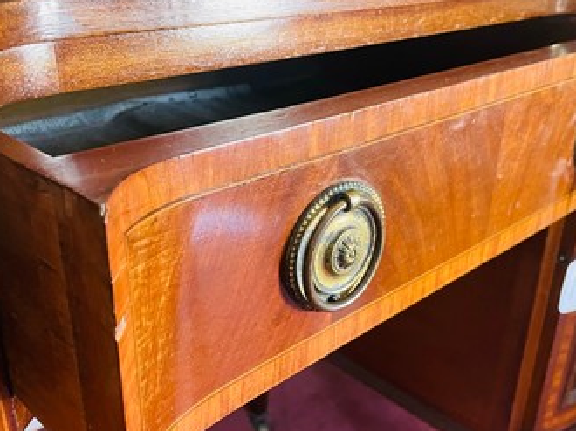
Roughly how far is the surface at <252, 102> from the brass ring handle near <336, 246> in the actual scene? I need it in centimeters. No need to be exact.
28
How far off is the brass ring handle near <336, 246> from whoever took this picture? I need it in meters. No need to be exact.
0.58
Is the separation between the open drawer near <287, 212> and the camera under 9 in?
No
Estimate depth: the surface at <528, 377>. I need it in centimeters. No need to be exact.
92
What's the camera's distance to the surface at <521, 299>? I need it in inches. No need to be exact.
34
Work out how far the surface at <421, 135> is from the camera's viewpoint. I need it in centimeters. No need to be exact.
60
